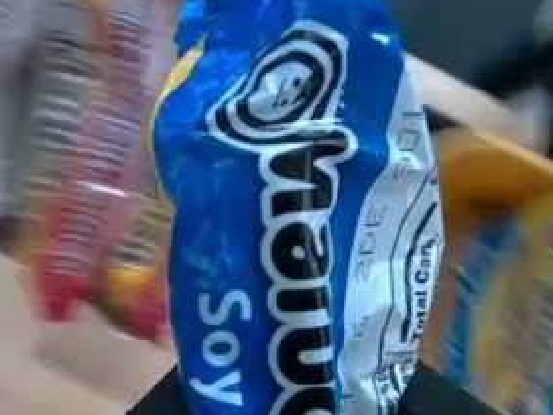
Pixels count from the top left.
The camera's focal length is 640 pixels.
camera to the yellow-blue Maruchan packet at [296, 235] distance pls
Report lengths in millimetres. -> 60 millimeters
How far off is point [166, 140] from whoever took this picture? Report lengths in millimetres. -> 65 millimeters
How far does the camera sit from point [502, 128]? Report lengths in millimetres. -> 336 millimeters
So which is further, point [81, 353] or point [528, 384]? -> point [81, 353]
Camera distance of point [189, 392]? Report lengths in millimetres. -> 62 millimeters
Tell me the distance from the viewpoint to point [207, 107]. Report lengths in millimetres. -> 64 millimeters
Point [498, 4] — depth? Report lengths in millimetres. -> 363 millimeters
